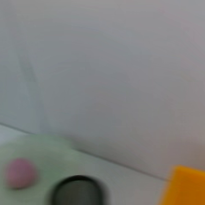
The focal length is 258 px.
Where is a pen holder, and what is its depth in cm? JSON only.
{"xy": [78, 192], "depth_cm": 39.5}
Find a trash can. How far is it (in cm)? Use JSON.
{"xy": [186, 187], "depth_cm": 36.0}
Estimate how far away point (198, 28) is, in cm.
33.3
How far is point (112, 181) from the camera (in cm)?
52.5
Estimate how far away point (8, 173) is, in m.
0.55
